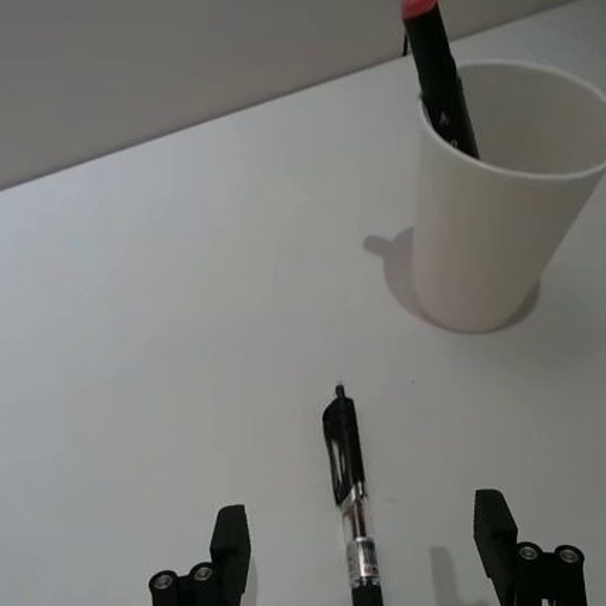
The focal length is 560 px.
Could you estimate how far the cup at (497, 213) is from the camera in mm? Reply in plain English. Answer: In this image, the depth of the cup at (497, 213) is roughly 227 millimetres.
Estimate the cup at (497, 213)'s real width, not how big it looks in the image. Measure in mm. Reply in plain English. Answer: The width across the cup at (497, 213) works out to 75 millimetres.
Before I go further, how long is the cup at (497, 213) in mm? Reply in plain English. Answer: Lengthwise, the cup at (497, 213) comes in at around 124 millimetres.
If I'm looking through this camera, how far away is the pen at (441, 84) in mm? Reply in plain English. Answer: Measured from the camera, the pen at (441, 84) is 224 millimetres away.
